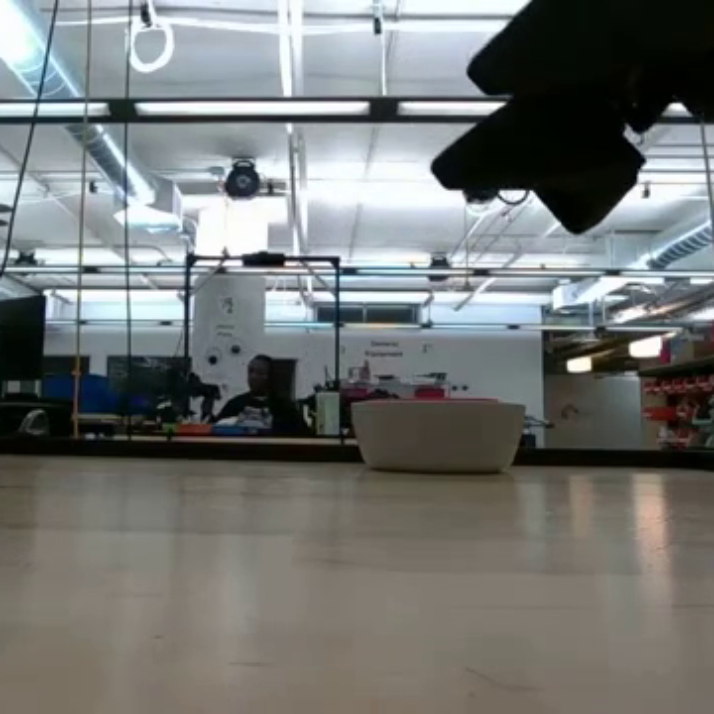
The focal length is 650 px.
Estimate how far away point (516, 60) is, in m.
0.17
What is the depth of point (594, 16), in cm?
16.4
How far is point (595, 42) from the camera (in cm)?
16.3
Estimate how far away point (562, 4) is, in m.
0.17
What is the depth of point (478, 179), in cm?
20.9
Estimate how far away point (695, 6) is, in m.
0.16
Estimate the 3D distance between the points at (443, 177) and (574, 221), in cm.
9.4
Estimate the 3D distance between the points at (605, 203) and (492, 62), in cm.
11.4
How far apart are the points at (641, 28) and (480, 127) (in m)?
0.06
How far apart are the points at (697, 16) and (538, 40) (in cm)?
3.7
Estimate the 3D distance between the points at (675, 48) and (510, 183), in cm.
6.0
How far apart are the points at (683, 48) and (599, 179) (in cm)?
6.3
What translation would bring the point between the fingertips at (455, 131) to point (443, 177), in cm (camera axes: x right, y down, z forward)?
0.1, 0.8, 1.8
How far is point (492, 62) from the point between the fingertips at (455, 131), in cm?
2.5
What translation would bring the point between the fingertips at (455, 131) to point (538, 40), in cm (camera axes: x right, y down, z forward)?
1.5, -1.5, -2.4
